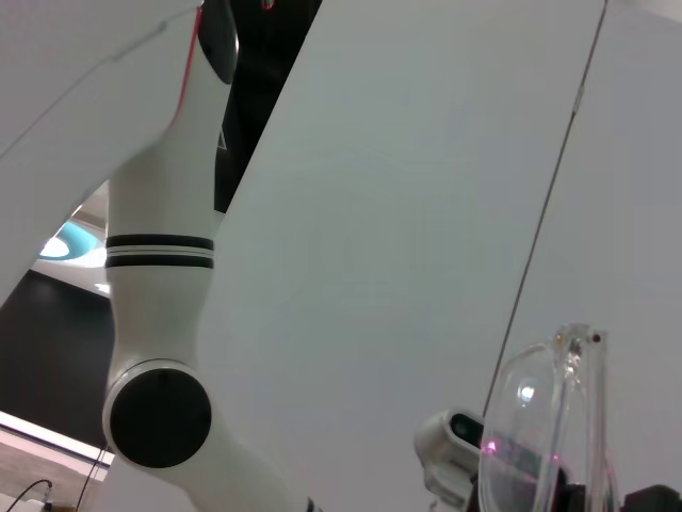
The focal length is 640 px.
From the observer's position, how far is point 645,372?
77.6cm

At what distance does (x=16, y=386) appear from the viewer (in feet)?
16.021

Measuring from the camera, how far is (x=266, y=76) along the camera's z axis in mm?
3544

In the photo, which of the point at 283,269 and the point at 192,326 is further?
the point at 283,269

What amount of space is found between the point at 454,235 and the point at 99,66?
62.3 cm

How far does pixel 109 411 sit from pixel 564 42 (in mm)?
834

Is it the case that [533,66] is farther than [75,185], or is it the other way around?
[533,66]

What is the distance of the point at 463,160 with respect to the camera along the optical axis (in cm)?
87.4

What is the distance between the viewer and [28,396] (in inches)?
191.65

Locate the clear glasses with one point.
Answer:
(544, 428)

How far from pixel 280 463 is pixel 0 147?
59.5cm

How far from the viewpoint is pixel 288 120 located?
884mm

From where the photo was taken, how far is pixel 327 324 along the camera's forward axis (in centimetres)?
79.0

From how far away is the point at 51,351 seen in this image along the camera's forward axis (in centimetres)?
496.1

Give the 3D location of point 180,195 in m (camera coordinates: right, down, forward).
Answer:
(-0.104, -0.038, 0.400)

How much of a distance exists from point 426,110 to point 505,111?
11.0 cm

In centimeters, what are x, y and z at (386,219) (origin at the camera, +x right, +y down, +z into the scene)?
(5.0, -5.0, 83.8)
